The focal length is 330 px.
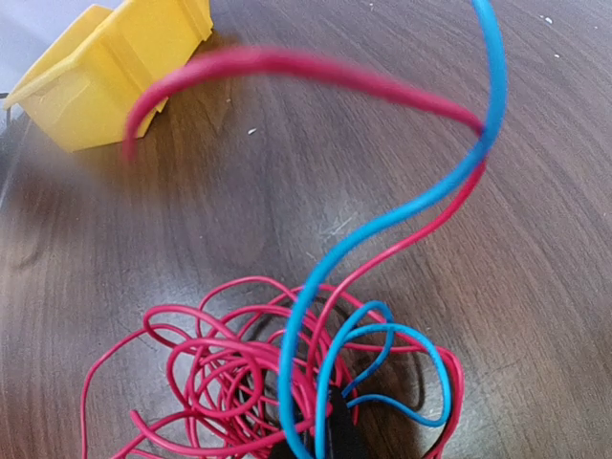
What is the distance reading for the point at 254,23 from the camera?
23.7 centimetres

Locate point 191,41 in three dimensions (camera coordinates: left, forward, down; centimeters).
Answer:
(9.9, 22.7, -15.4)

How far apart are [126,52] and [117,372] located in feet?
0.597

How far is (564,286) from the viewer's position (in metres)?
0.095

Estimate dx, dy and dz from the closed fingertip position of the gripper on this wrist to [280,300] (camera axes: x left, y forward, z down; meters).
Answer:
(0.013, 0.030, -0.027)

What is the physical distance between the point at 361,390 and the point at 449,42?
199mm

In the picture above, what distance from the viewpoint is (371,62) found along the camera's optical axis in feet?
0.573

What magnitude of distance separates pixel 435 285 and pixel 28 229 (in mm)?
292

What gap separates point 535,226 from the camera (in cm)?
10.9

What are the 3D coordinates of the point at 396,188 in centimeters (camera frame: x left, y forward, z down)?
(-3.6, 13.2, -1.6)

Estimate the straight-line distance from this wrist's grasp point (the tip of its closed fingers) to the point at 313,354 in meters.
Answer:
0.016

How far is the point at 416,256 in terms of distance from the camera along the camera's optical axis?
11.7cm

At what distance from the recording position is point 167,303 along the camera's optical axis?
131mm

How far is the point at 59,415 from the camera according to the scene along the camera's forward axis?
118 mm

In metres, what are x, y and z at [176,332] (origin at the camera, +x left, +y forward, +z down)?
(0.057, 0.125, 0.044)

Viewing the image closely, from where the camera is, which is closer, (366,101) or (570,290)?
(570,290)

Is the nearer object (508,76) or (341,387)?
(341,387)

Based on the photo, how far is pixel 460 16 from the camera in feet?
0.599

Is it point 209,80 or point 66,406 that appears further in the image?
point 209,80

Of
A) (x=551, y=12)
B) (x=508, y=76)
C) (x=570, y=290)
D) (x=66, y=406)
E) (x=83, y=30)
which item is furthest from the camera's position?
(x=83, y=30)

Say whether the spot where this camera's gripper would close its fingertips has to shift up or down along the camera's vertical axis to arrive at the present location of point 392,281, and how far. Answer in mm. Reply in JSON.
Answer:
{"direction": "up", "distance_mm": 35}

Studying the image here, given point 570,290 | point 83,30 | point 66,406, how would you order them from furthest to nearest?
1. point 83,30
2. point 66,406
3. point 570,290

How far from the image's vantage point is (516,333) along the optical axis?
9.4cm

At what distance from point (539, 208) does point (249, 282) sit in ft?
0.408

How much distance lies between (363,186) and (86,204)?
18.1 cm

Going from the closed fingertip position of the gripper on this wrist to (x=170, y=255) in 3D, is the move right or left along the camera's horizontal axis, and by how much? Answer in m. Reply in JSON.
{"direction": "left", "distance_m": 0.068}

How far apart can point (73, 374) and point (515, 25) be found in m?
0.353
